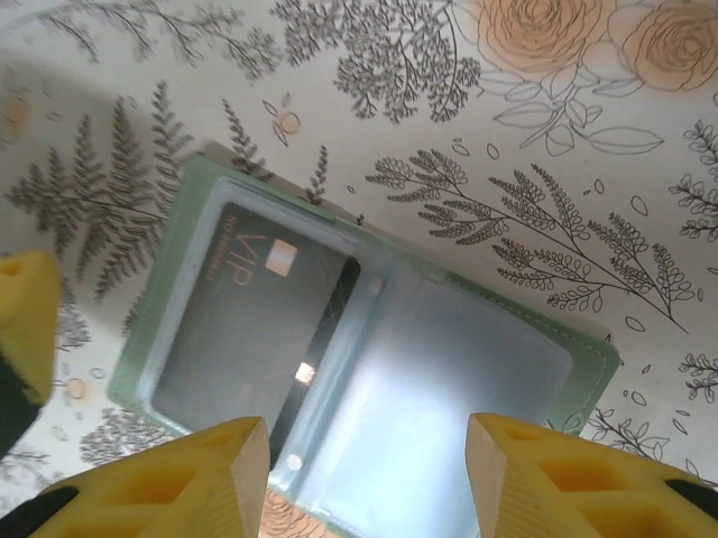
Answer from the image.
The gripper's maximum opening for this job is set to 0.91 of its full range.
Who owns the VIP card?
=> I can't tell who owns it from the photo.
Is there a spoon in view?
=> No, there isn't.
depth of point (221, 151)
=> 0.165 m
Quick one: point (11, 382) nearer the lens than the card holder near (472, 370)? (yes/no)
=> yes
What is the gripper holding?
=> Nothing, it looks empty.
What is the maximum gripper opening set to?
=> It is set to 0.91 of its full range.
